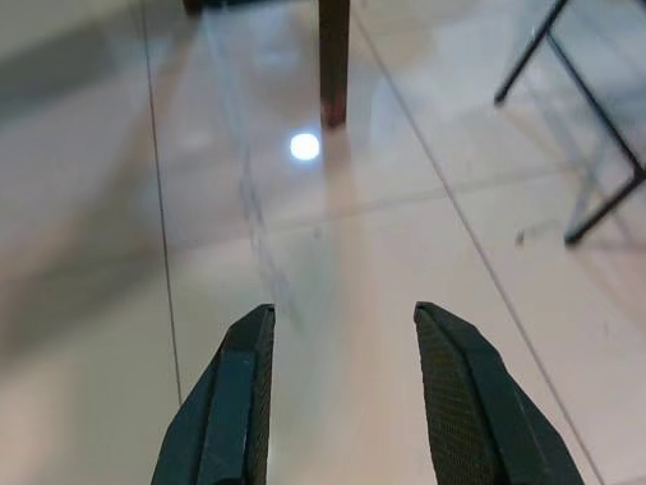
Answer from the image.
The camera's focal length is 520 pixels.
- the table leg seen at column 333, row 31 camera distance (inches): 36.5
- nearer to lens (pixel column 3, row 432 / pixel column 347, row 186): pixel column 3, row 432
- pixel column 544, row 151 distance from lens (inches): 41.8
